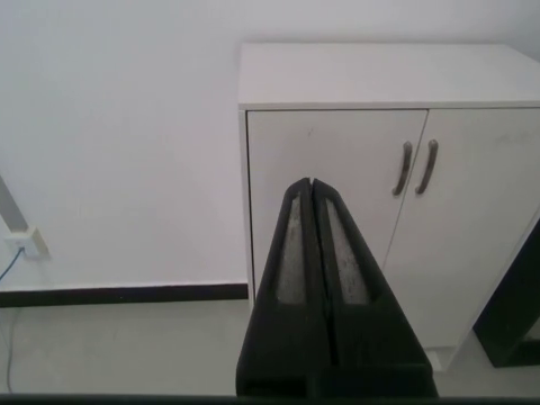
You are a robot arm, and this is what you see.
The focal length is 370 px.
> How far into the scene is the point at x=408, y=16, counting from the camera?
The point at x=408, y=16 sits about 711mm away.
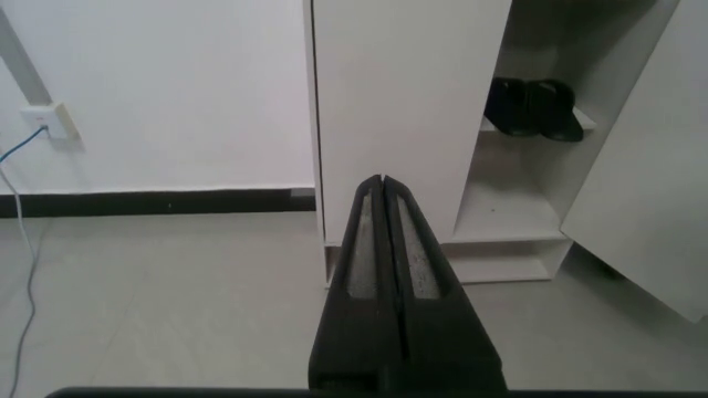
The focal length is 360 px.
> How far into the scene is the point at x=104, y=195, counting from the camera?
The point at x=104, y=195 sits about 940mm away.
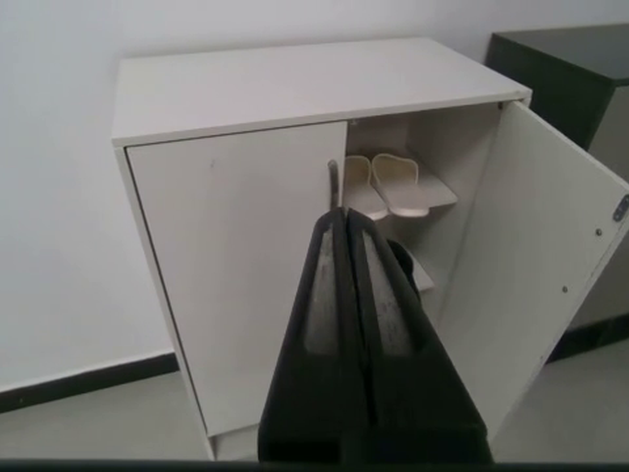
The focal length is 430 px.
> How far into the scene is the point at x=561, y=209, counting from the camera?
The point at x=561, y=209 sits about 576mm away.
